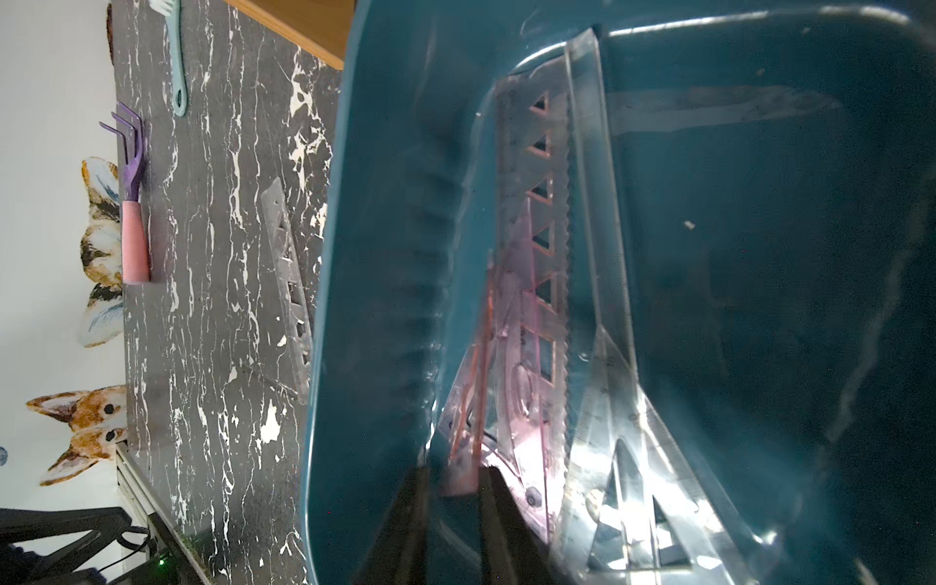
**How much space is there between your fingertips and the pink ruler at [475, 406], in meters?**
approx 0.060 m

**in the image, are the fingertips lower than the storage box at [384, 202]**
Yes.

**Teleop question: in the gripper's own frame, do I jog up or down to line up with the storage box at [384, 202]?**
The gripper should go up.

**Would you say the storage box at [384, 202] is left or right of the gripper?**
The answer is left.

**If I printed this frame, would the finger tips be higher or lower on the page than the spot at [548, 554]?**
The finger tips are higher in the frame.

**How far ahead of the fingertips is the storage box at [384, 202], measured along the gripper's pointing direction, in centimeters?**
6.3 cm or so.

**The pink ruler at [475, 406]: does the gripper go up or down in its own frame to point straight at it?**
Move down.

